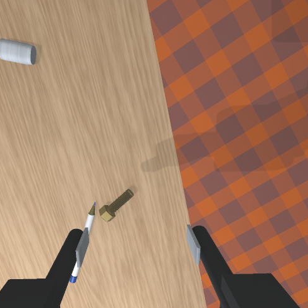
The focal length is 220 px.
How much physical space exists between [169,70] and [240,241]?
20.6 cm

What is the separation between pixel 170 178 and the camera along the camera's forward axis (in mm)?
243

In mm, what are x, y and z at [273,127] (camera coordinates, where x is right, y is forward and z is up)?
(122, 242, 27)

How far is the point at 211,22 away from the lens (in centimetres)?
21.8

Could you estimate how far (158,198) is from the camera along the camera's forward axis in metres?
0.246

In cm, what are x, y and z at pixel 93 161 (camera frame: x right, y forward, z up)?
(-6.6, 23.2, -0.8)

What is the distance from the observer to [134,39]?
214mm

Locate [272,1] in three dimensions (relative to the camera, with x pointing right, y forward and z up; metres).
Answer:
(0.107, 0.219, 0.140)

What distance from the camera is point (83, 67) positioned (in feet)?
0.702

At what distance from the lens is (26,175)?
0.751 ft

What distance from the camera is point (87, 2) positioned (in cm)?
20.4

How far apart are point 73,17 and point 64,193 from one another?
176 millimetres

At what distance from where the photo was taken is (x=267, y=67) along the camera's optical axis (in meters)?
0.230

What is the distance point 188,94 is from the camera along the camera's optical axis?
22.8cm

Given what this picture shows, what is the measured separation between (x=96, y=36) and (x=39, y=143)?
0.400 ft
